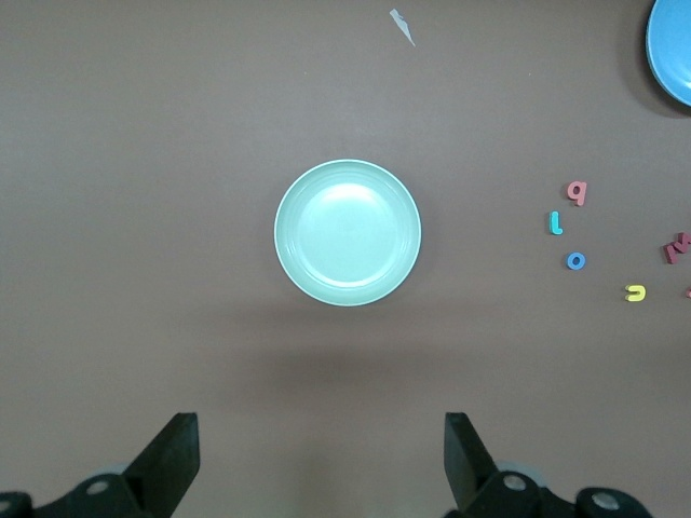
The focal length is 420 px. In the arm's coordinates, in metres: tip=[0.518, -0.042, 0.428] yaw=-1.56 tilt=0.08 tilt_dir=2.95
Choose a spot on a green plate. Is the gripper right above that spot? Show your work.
Green plate: at (347, 231)
Going straight down, the gripper lands at: (346, 257)
Error right in the image ≈ 0.001 m
Error up in the image ≈ 0.037 m
Image right, in the arm's axes = (cos(yaw), sin(yaw)) = (cos(-1.56), sin(-1.56)) = (0.011, -1.000)
Image up, in the arm's axes = (-sin(yaw), cos(yaw)) = (1.000, 0.011)
Move = error right * image right + error up * image up = 0.001 * (0.011, -1.000) + 0.037 * (1.000, 0.011) = (0.037, -0.001) m
Goal = tip + move = (0.518, -0.042) + (0.037, -0.001) = (0.555, -0.043) m
Distance to move = sqrt(0.037^2 + (-0.001)^2) = 0.037 m
Lined up (within 0.02 m)? 0.037 >= 0.02, so no
